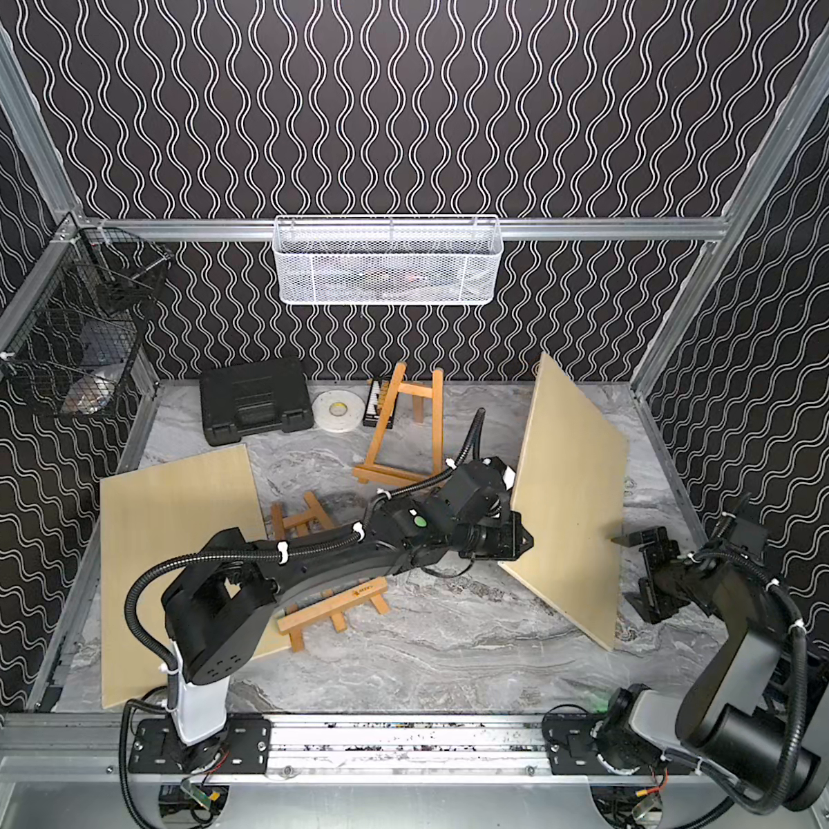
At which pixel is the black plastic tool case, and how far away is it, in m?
(237, 401), 1.133 m
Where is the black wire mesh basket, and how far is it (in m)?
(74, 338), 0.958 m
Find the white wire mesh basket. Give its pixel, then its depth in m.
(404, 254), 0.612 m
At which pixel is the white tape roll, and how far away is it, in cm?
(334, 410), 117.3 cm
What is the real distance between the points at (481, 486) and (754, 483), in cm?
58.7
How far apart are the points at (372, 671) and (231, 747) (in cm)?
23.5
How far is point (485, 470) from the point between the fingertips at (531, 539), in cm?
20.7
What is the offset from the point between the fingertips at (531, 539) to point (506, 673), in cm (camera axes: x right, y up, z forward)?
-2.6, -22.4, 4.6
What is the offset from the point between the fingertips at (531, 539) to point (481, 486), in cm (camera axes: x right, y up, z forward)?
-11.5, 9.7, -17.4
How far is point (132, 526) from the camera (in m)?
0.983
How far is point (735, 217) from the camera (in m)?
0.916
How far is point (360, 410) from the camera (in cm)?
116.5
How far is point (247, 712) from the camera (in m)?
0.799
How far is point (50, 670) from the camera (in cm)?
87.4
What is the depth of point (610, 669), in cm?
83.2
